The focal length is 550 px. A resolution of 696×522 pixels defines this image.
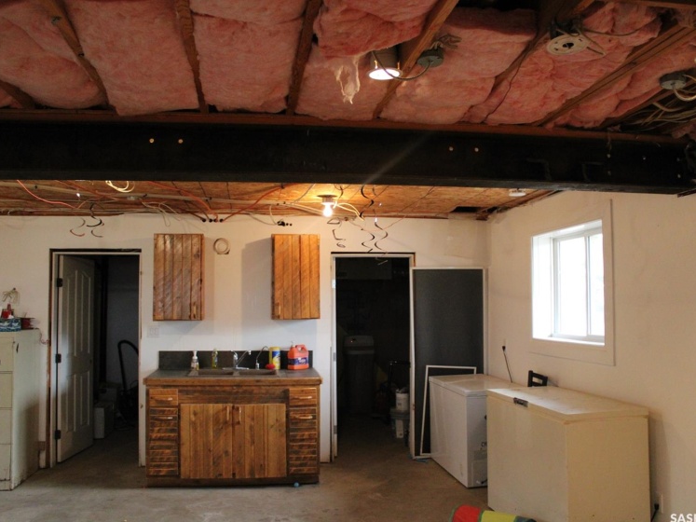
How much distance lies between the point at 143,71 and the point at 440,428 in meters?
4.22

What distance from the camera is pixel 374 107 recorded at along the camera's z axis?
2.29 m

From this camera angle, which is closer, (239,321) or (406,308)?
(239,321)

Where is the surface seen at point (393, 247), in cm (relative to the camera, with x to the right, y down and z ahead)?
(47, -14, 559)

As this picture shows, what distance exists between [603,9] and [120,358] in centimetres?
681

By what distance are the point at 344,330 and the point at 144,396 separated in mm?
3129

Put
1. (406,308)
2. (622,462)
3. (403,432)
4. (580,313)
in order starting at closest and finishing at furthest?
1. (622,462)
2. (580,313)
3. (403,432)
4. (406,308)

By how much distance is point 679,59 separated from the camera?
6.38 ft

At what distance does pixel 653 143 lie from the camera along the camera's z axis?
2840mm

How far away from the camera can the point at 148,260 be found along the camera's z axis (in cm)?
528

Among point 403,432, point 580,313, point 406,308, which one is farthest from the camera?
point 406,308

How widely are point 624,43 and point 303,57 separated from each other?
1063mm

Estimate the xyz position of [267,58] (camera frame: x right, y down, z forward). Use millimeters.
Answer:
(-270, -682, 1842)

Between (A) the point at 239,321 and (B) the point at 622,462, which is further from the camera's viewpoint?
(A) the point at 239,321

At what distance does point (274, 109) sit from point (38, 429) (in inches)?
173

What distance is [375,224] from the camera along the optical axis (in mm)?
5557

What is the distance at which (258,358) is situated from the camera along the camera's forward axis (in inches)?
209

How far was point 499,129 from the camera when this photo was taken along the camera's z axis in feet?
8.54

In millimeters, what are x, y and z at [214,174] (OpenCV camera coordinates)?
(-603, -390, 2478)

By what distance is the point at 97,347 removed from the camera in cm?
668

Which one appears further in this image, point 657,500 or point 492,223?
point 492,223

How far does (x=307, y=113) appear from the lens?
2.32 metres

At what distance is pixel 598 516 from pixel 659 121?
2.18m
